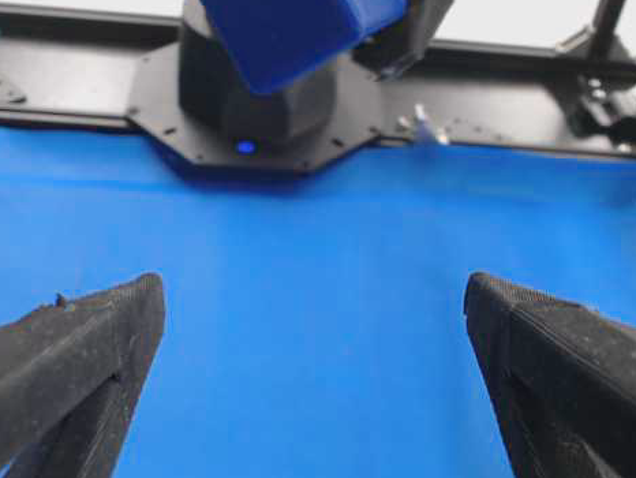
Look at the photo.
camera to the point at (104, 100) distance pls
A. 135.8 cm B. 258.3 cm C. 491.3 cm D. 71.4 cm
D
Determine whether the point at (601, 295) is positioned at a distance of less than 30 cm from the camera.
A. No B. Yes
A
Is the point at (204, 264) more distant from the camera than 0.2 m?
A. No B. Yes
B
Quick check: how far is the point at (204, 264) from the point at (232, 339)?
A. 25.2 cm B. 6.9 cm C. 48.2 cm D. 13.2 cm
B
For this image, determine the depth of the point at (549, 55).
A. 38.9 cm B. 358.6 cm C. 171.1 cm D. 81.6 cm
D
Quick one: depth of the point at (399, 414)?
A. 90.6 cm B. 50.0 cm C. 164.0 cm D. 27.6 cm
B
